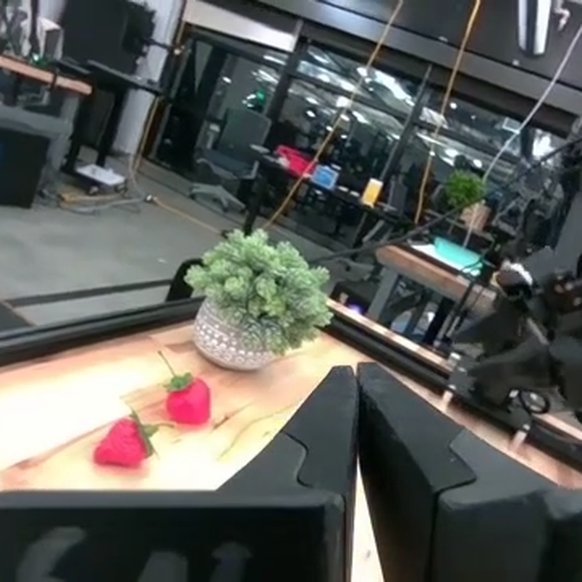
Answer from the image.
> Along the gripper's pointing direction, would the red toy fruit @ column 189, row 401 lie beyond a 6 inches advance? Yes or no?
yes
> Do we move right or left to line up with the red toy fruit @ column 189, row 401? Reply in plain English.
Left, I think.
> If I want the jaws centered on the red toy fruit @ column 189, row 401 vertically in the wrist view, how far up or down do I go? In inches, please. Reply in plain English.
Roughly 6.8 inches down.
